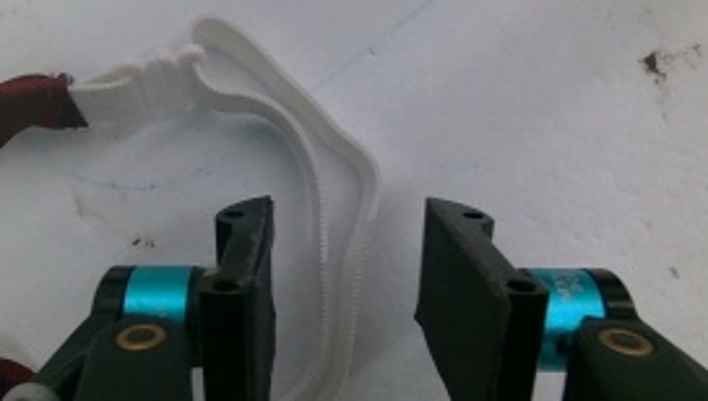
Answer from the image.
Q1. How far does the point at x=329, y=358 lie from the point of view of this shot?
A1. Its depth is about 11.9 cm.

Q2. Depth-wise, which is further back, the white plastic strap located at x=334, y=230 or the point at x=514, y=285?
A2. That would be the white plastic strap located at x=334, y=230.

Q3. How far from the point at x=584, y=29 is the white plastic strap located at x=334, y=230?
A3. Roughly 6.9 cm.

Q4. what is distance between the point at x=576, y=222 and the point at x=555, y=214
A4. It's about 0.5 cm.

